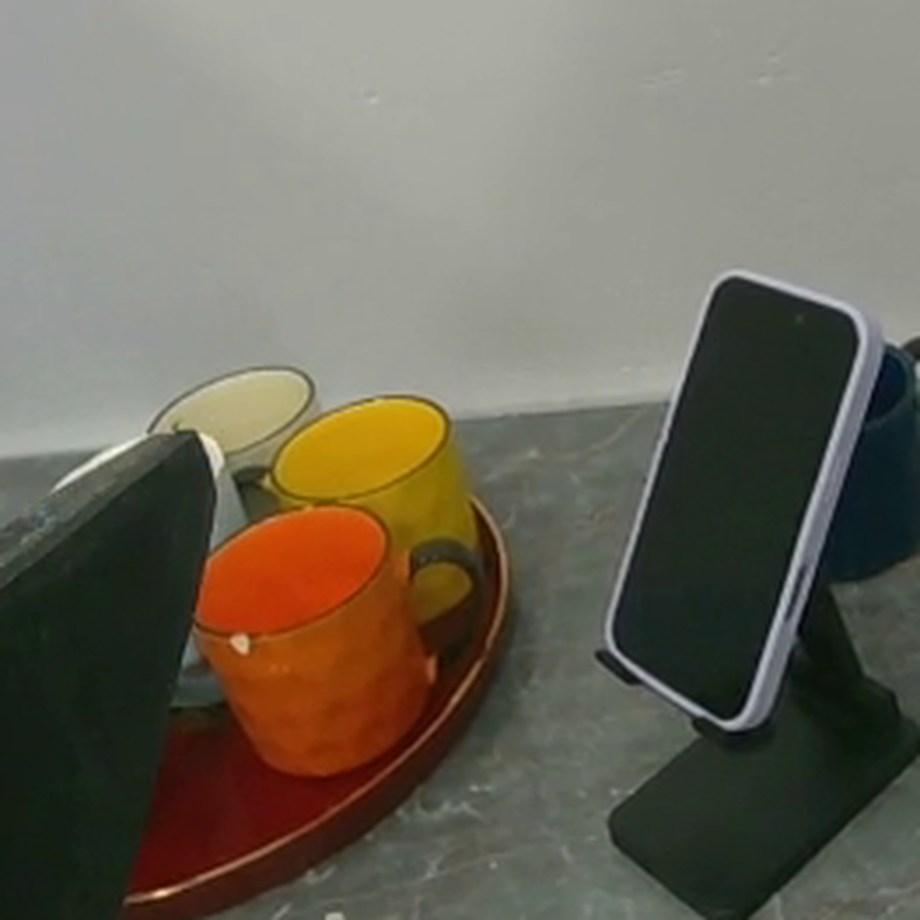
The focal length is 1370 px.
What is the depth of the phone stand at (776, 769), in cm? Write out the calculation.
Physical size ≈ 11.0 cm
Edges: (669, 886), (863, 675)
Size in the image = √((863 − 669)² + (886 − 675)²) = 287 px
Depth = focal length × physical size ÷ size in the image = 1370 × 11.0 ÷ 287 = 52.5 cm
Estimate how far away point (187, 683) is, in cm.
61.2
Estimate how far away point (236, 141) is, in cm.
81.5
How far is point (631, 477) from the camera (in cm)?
74.3
